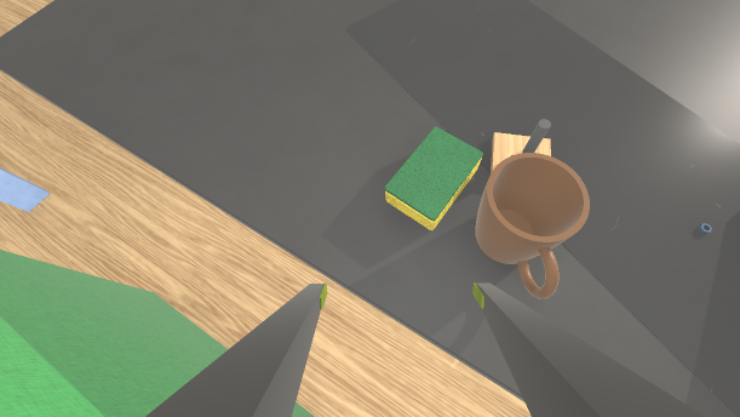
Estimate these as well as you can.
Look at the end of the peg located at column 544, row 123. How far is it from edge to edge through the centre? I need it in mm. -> 13 millimetres
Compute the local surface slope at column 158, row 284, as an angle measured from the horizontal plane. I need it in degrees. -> 0 deg
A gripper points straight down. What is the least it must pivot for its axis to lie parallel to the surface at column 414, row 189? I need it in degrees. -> 90 deg
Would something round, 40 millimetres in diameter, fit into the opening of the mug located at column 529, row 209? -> Yes
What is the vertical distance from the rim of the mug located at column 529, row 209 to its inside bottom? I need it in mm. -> 96 millimetres
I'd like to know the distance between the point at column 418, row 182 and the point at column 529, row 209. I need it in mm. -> 123 millimetres
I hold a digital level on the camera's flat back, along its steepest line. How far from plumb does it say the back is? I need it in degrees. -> 66 deg
